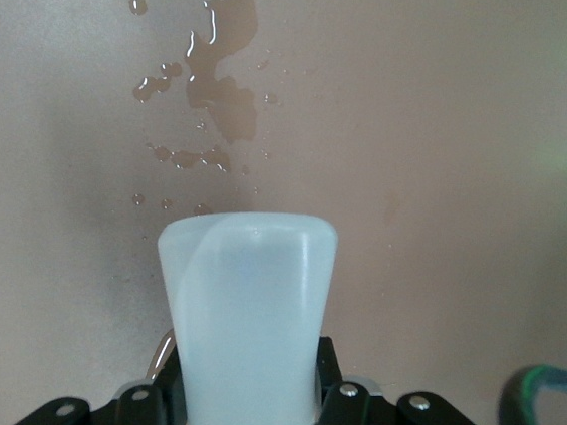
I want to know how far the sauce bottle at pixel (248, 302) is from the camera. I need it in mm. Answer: 126 mm from the camera.
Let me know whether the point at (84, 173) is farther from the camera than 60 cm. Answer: Nope.
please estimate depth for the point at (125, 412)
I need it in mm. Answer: Its depth is about 105 mm.
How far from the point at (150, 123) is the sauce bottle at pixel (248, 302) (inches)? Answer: Straight line: 8.5 in.
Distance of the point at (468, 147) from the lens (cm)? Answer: Around 43.0 cm.
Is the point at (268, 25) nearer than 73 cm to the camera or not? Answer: Yep.
